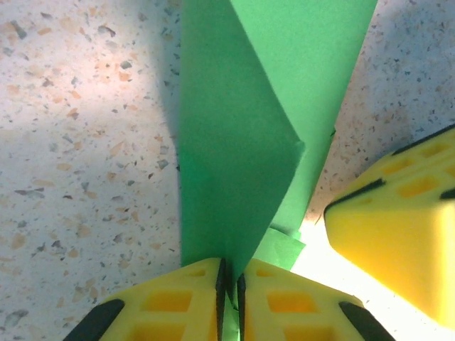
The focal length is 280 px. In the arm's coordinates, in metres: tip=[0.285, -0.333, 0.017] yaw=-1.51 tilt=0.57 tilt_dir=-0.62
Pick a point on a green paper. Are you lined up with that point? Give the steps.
Green paper: at (264, 147)
Spot straight below the gripper: (231, 271)
Offset right in the picture ~ -0.004 m
Offset up in the picture ~ 0.040 m
Picture right, in the arm's axes = (cos(yaw), sin(yaw)) = (cos(-1.51), sin(-1.51)) = (0.061, -0.998)
Picture up, in the arm's axes = (-sin(yaw), cos(yaw)) = (0.998, 0.061)
Move = offset right * picture right + offset up * picture up = -0.004 * (0.061, -0.998) + 0.040 * (0.998, 0.061) = (0.040, 0.006) m
New position = tip + move = (0.285, -0.333) + (0.040, 0.006) = (0.325, -0.327) m
Length of the move = sqrt(0.040**2 + 0.006**2) = 0.040 m
Lined up (within 0.02 m)? 0.040 >= 0.02, so no
